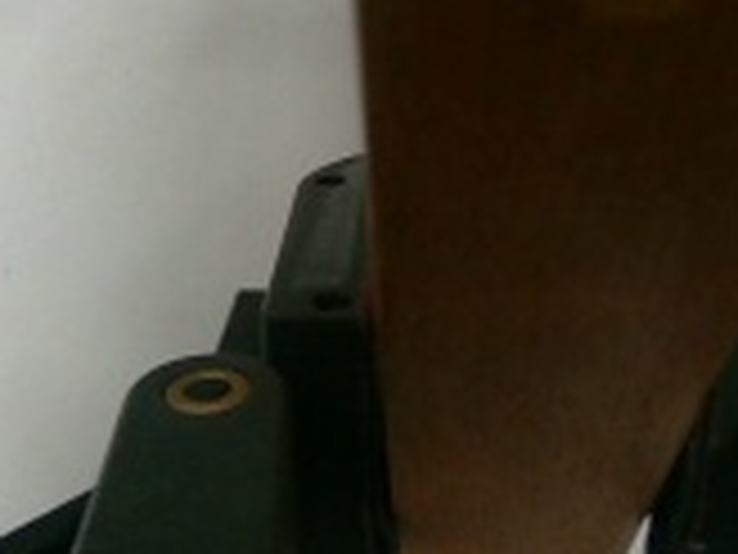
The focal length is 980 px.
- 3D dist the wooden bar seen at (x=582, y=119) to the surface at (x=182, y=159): 0.132 meters
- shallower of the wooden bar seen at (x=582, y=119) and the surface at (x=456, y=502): the wooden bar seen at (x=582, y=119)
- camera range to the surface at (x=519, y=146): 0.049 meters
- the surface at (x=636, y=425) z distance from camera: 0.068 meters
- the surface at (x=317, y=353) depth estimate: 0.078 meters
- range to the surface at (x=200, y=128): 0.175 meters
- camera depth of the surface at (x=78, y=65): 0.184 meters
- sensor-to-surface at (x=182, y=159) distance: 0.171 meters
